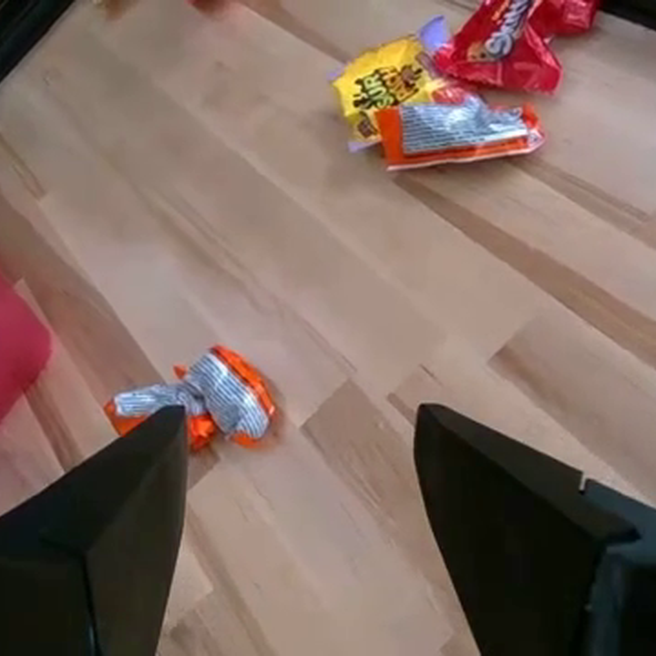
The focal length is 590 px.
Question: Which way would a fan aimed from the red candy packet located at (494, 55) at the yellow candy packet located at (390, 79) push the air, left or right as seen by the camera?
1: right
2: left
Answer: 2: left

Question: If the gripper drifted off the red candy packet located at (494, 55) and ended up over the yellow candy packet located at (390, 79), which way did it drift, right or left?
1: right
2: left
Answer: 2: left

